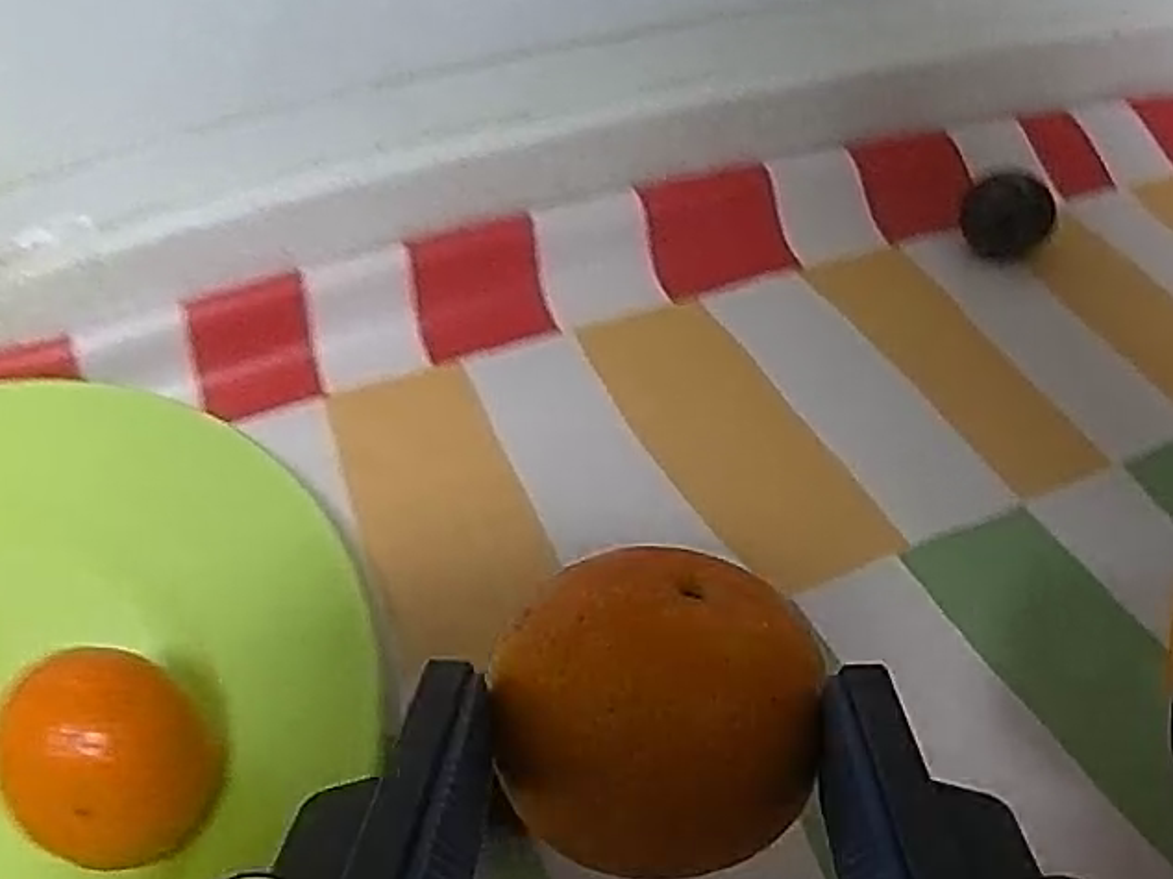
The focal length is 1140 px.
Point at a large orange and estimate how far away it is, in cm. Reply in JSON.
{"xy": [661, 681], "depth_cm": 11.3}
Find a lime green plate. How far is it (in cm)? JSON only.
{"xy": [115, 515], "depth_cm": 23.6}
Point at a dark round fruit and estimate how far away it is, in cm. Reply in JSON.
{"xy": [1011, 213], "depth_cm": 32.7}
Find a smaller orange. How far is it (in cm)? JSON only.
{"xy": [106, 765], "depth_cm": 16.2}
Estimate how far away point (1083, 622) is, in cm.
23.1
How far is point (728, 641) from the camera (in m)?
0.12
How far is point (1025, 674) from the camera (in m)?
0.22
